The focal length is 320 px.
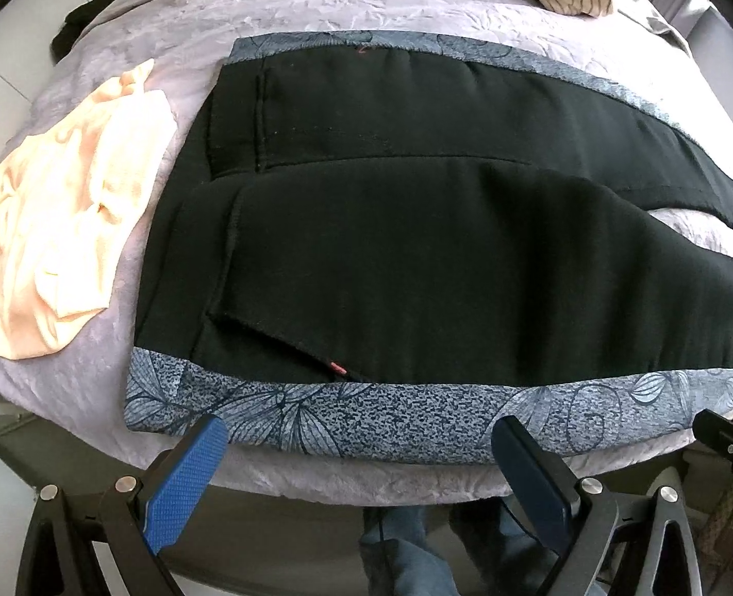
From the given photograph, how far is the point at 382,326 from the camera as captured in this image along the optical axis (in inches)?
6.42

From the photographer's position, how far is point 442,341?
0.528 ft

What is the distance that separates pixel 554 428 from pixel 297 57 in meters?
0.325

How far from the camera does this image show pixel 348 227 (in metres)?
0.171

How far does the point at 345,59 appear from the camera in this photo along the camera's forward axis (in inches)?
8.22

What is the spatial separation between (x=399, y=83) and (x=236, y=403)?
0.819 feet

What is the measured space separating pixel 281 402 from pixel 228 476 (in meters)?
0.078

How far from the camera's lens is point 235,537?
25.54 inches

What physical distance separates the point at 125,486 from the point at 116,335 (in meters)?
0.166

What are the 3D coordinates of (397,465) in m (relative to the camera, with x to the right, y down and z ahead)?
(0.019, 0.096, 0.164)

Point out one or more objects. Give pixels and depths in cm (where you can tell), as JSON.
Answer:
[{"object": "bed", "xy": [302, 13]}, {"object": "black pants", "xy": [405, 261], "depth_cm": 16.7}]

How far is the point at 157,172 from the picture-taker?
0.665 feet

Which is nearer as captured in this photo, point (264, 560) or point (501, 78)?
point (501, 78)

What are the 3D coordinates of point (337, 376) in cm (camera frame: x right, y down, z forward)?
(-1.5, 4.0, 15.9)

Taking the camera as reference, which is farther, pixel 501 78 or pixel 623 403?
pixel 501 78

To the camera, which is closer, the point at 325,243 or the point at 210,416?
the point at 210,416

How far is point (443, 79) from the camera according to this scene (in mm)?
211

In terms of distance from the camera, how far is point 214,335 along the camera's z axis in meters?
0.166
